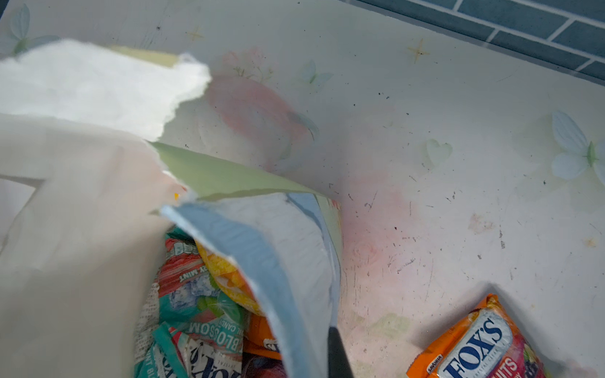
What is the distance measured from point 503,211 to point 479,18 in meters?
0.244

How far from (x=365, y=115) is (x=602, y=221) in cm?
32.3

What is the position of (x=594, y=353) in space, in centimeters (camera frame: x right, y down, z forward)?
(35.2, 18.4, 26.6)

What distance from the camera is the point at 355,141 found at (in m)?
0.339

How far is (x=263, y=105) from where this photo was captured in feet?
1.194

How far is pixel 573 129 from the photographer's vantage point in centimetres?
30.3

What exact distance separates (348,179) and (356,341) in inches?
7.64

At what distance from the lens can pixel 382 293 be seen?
307 millimetres

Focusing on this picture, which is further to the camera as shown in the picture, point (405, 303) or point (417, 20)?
point (417, 20)

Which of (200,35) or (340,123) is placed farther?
(200,35)

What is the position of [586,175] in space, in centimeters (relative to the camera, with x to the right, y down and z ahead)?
(36.6, -1.7, 29.3)

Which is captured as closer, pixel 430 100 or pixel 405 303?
pixel 405 303

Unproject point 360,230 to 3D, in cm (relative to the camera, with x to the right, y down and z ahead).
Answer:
(7.9, 5.2, 32.2)

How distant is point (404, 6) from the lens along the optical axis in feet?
1.175

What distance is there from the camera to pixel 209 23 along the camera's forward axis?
1.292ft

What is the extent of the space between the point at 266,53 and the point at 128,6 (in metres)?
0.239

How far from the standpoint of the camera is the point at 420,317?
0.976 ft

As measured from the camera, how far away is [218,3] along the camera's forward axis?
0.397m

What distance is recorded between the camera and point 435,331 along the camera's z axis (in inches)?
11.53

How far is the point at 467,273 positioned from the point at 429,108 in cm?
20.8

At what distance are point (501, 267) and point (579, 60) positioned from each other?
0.282 m
